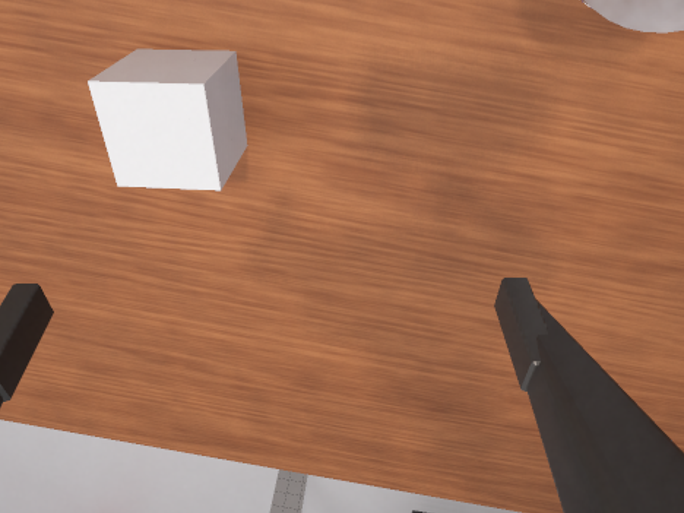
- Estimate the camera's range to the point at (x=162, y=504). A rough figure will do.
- I'd say 202 centimetres.
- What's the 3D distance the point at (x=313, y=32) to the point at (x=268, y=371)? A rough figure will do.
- ~28 centimetres
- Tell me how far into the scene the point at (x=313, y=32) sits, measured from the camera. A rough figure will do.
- It's 29 centimetres away.
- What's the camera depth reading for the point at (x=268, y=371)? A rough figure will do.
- The camera is 46 centimetres from the point at (x=268, y=371).
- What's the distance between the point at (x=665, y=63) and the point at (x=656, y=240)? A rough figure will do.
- Approximately 12 centimetres.
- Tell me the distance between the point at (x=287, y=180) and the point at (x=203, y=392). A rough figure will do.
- Close to 24 centimetres.
